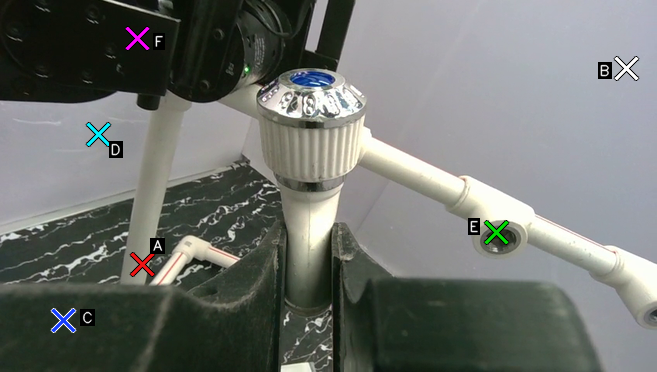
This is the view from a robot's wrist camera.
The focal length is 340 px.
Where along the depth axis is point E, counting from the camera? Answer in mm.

around 255 mm

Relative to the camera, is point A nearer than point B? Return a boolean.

true

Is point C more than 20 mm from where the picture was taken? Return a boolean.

true

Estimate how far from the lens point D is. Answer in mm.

around 580 mm

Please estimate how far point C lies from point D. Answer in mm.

around 674 mm

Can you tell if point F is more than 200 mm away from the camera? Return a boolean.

false

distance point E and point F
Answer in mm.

around 255 mm

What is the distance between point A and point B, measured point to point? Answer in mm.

around 726 mm

